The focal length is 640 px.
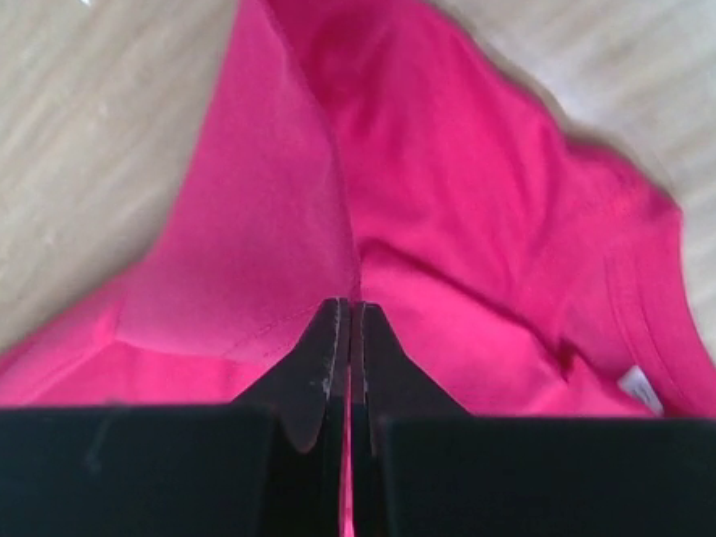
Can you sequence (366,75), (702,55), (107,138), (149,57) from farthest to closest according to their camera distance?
(107,138) > (149,57) > (366,75) > (702,55)

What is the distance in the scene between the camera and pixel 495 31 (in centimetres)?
22.2

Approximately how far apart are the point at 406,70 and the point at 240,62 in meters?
0.065

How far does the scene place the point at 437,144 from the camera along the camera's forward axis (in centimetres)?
24.9

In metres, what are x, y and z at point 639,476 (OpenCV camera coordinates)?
(0.015, 0.011, 0.033)

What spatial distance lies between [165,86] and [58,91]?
5.7 cm

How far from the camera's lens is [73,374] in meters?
0.389

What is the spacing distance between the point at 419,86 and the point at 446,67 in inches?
0.51

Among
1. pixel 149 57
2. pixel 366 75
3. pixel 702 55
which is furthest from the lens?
pixel 149 57

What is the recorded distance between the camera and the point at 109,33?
264 millimetres

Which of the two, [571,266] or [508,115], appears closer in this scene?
[508,115]

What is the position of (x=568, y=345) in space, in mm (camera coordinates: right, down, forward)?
(93, 34, 281)

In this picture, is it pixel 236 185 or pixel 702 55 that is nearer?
pixel 702 55

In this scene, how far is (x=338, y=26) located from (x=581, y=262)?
133mm

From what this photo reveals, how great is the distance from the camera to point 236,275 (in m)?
0.291

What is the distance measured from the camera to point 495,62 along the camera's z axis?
22.8 centimetres

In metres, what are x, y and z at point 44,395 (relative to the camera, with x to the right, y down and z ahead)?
(-0.198, 0.080, 0.403)

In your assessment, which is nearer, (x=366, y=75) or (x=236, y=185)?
(x=366, y=75)

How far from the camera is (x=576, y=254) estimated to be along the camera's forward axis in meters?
0.254

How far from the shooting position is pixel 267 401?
8.6 cm

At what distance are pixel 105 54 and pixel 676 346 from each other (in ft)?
0.909

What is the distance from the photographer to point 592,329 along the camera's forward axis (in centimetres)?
27.6

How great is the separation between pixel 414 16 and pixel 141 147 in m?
0.145
